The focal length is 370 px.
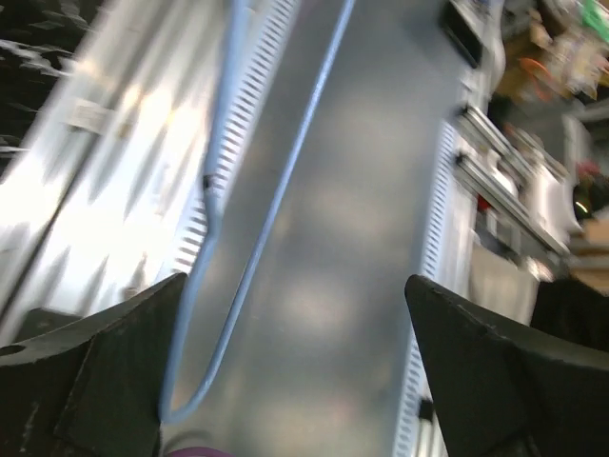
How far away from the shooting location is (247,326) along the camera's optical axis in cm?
39.0

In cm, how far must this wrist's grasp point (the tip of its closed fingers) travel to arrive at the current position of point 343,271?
33.6

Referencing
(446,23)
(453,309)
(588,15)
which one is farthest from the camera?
(588,15)

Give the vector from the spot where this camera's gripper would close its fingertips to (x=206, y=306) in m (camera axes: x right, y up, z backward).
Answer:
(-0.096, -0.054, -0.217)

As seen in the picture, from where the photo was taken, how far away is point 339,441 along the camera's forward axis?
44.2 centimetres

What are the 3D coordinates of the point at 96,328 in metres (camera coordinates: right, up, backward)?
(-0.048, -0.022, -0.085)

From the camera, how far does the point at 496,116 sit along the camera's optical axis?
1191 mm

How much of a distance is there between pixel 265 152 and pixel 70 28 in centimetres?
21.2

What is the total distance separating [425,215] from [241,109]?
0.343 metres

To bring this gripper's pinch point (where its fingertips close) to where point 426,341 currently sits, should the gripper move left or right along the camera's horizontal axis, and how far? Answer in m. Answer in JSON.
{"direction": "right", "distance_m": 0.042}

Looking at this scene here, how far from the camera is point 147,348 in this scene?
0.103 m

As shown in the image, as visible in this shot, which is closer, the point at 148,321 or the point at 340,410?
the point at 148,321

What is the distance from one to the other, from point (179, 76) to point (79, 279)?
0.727 ft

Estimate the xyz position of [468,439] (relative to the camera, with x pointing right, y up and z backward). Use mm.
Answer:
(41, -52, -93)

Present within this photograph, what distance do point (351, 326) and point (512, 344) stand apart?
0.412 meters

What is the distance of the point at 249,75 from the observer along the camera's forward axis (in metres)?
0.431

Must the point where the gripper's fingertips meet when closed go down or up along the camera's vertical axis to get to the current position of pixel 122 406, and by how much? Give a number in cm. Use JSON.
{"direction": "down", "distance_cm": 2.3}

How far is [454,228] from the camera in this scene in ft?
2.125

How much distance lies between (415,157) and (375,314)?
0.268 m

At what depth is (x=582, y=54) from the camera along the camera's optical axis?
7.375ft

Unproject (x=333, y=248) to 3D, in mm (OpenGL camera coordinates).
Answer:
(35, -20, -474)

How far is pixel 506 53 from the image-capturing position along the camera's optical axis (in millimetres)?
2047

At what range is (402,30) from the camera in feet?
2.067

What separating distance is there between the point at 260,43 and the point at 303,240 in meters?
0.244

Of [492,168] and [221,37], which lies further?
[492,168]

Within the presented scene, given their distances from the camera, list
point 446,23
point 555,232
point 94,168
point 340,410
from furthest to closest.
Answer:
1. point 555,232
2. point 446,23
3. point 340,410
4. point 94,168
